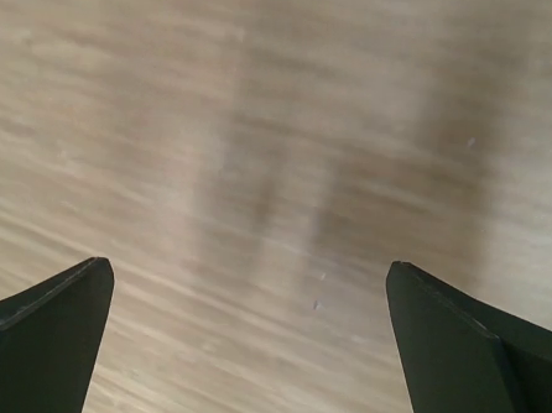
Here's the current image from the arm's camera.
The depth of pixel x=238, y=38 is 0.179 m.
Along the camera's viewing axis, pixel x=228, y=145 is 0.189 m out.
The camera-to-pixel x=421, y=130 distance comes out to 0.166 m.
